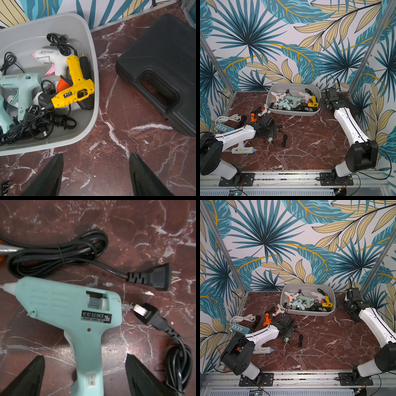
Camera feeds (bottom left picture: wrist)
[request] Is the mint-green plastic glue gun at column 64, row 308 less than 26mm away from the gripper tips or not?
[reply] no
